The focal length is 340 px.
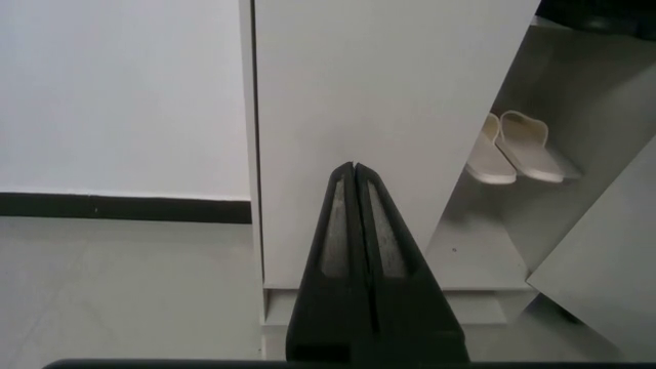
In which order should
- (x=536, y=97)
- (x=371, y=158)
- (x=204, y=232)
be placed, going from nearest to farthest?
(x=371, y=158)
(x=536, y=97)
(x=204, y=232)

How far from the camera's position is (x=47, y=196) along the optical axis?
0.76 meters

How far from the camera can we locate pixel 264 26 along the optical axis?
0.28 m

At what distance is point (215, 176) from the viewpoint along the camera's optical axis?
0.76 metres

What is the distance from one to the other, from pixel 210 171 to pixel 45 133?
325 mm

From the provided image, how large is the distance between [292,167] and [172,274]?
499mm

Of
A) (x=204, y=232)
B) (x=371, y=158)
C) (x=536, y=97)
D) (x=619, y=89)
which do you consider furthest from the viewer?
(x=204, y=232)

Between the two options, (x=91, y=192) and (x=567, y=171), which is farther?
(x=91, y=192)

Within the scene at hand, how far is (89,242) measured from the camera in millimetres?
756

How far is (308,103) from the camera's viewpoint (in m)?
0.33

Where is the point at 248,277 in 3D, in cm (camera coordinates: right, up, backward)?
(-17.0, -19.6, -72.8)

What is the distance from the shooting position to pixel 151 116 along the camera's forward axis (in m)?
0.65

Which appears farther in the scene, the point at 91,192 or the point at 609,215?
the point at 91,192

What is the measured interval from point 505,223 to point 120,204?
87.4 centimetres

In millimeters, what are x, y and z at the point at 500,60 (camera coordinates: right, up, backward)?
(166, 121, -317)

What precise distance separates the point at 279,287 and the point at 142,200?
0.45 meters

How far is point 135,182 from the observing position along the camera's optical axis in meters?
0.75

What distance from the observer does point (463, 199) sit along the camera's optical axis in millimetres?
775

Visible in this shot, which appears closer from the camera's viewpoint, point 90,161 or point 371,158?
point 371,158

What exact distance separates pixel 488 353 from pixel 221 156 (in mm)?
685

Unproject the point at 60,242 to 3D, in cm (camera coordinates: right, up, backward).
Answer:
(-60.1, -12.5, -75.0)

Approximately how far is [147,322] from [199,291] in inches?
4.22

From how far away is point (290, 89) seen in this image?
1.036ft
